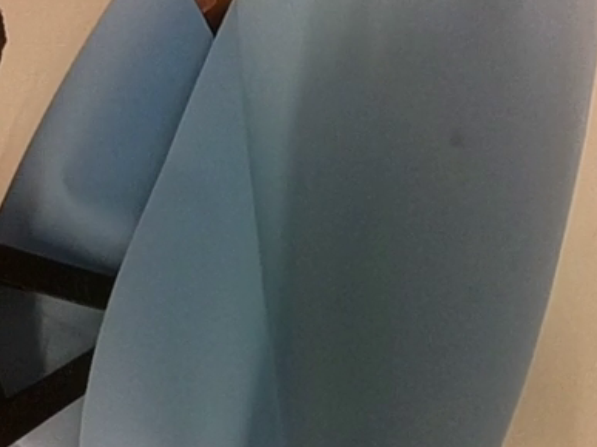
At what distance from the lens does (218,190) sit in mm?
173

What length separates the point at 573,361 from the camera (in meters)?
0.189

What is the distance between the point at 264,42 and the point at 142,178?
65 mm

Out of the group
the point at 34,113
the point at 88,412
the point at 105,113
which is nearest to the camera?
the point at 88,412

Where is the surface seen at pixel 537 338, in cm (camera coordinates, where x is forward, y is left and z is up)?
(19.7, -9.7, -4.6)

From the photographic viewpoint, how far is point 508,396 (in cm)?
18.7

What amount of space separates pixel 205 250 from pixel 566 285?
0.146m

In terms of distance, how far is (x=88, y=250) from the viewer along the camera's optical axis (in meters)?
0.163

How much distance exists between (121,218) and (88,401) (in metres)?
0.060

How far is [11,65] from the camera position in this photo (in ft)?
1.181

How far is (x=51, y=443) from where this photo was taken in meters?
0.148

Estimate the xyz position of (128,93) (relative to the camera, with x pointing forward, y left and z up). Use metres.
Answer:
(0.181, 0.061, 0.047)

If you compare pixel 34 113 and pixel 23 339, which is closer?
pixel 23 339

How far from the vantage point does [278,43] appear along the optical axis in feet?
0.615

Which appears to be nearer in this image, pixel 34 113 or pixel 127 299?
pixel 127 299

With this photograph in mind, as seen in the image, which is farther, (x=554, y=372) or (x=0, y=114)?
(x=0, y=114)

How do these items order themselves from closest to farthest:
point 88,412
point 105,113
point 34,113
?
1. point 88,412
2. point 105,113
3. point 34,113

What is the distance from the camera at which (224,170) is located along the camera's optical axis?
0.576 feet

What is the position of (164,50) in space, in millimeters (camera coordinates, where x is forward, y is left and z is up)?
(191, 51, 66)

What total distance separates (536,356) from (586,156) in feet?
0.320

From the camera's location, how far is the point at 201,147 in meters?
0.178

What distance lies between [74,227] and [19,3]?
34.6 centimetres

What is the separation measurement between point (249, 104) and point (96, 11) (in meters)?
0.241
